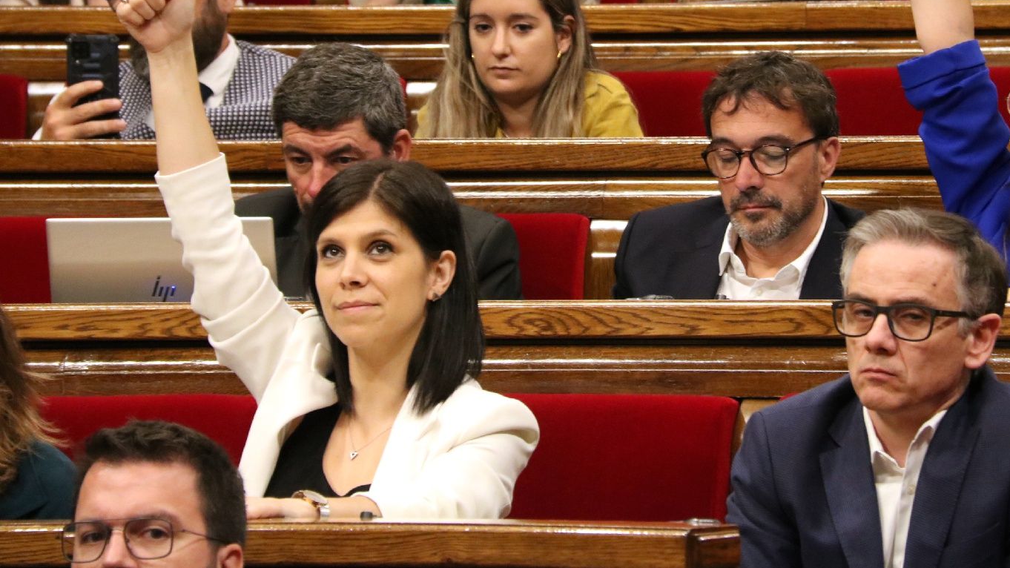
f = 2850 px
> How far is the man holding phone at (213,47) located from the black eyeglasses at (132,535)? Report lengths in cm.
Looks like 170.3 cm.
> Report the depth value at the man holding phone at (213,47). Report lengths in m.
That's 4.332 m.
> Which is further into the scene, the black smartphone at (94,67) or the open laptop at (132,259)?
the black smartphone
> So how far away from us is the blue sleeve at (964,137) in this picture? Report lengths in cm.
Depth: 360.5 cm.
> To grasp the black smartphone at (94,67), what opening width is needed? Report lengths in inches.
Around 2.9 in across.
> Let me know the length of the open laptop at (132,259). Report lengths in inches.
It's about 10.9 in long.
